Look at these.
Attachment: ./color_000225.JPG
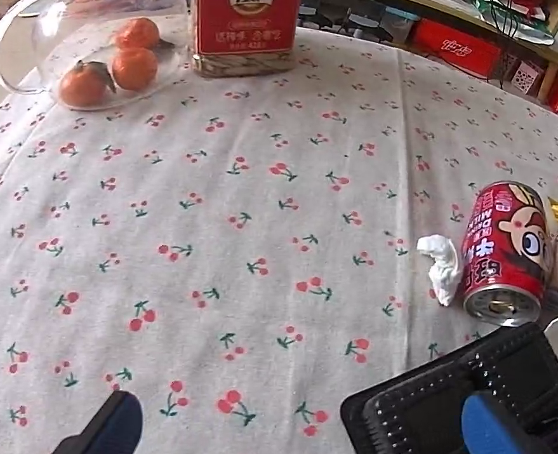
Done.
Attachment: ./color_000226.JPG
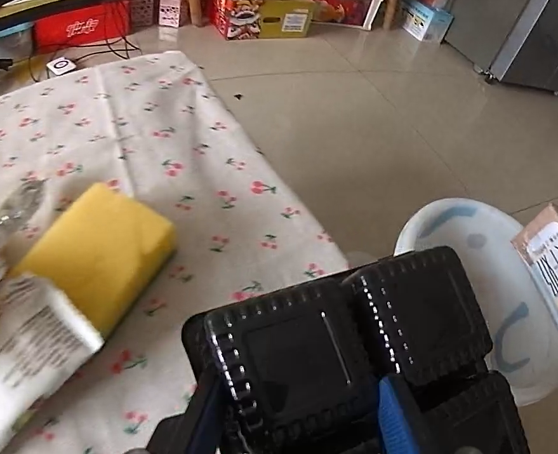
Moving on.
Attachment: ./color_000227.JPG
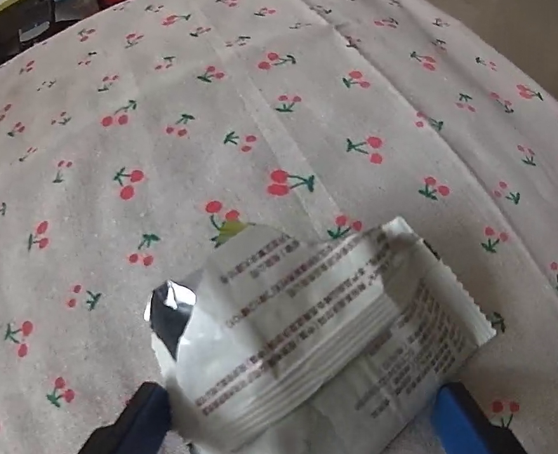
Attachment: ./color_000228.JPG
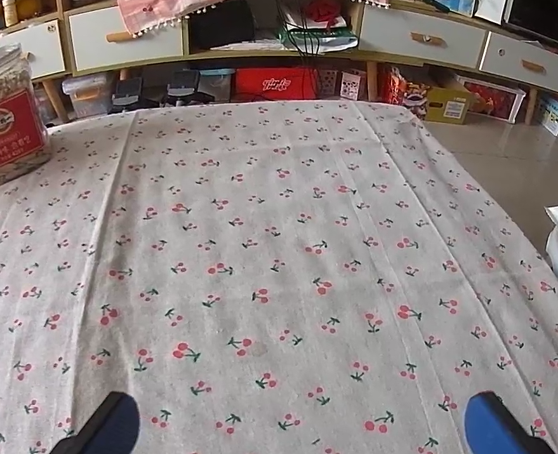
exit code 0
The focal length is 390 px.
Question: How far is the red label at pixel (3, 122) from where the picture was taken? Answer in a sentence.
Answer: The red label at pixel (3, 122) sits 13.8 in from the camera.

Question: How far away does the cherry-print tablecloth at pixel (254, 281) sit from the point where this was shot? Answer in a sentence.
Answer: The cherry-print tablecloth at pixel (254, 281) is at a depth of 11.4 in.

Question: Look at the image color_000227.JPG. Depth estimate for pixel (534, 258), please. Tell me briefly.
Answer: Looking through the camera, pixel (534, 258) is about 5.0 in away.

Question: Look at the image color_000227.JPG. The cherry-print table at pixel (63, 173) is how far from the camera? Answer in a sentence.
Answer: The cherry-print table at pixel (63, 173) sits 6.3 in from the camera.

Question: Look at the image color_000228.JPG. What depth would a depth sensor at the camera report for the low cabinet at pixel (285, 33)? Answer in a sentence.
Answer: The estimated depth of the low cabinet at pixel (285, 33) from the camera is 45.8 in.

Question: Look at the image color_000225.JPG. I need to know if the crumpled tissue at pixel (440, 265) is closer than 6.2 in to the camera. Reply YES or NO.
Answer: NO.

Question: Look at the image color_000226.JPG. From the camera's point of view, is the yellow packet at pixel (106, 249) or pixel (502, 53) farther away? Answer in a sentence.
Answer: Out of pixel (502, 53) and the yellow packet at pixel (106, 249), the one further from the camera is pixel (502, 53).

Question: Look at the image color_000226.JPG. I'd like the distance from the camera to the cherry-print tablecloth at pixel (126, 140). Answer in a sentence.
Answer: From the lens, the cherry-print tablecloth at pixel (126, 140) is about 11.1 in away.

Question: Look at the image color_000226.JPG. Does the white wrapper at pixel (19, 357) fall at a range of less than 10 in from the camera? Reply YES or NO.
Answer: YES.

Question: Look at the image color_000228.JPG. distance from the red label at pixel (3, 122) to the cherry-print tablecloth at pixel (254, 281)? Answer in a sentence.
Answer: The red label at pixel (3, 122) and the cherry-print tablecloth at pixel (254, 281) sit about 13.5 in from each other.

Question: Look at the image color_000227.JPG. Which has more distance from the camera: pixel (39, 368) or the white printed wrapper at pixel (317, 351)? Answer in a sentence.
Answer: Of the white printed wrapper at pixel (317, 351) and pixel (39, 368), the one with the larger depth is pixel (39, 368).

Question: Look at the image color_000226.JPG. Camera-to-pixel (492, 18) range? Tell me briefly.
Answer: Pixel (492, 18) lies at roughly 48.1 in from the camera.

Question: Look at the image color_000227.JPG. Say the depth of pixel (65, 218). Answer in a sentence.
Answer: Relative to the camera, pixel (65, 218) sits at a depth of 5.8 in.

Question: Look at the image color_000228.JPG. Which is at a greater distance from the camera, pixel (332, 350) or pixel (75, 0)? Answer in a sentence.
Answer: Of the pair pixel (332, 350) and pixel (75, 0), the one farther out is pixel (75, 0).

